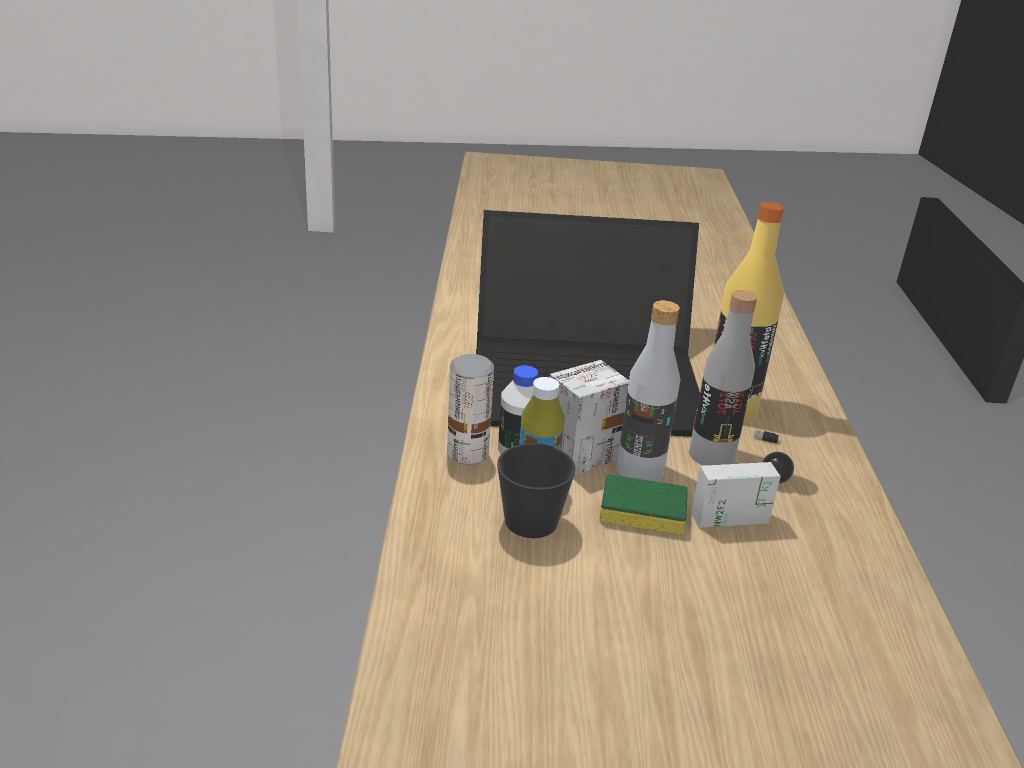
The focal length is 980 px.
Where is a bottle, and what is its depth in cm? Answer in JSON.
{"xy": [651, 400], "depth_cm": 115.6}
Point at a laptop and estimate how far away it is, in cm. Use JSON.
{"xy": [583, 295], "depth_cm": 147.7}
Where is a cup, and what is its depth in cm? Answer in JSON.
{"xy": [533, 503], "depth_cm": 107.9}
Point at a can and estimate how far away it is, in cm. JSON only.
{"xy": [470, 408], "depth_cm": 118.3}
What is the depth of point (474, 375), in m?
1.161
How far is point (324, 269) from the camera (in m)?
3.234
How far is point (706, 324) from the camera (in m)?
1.610
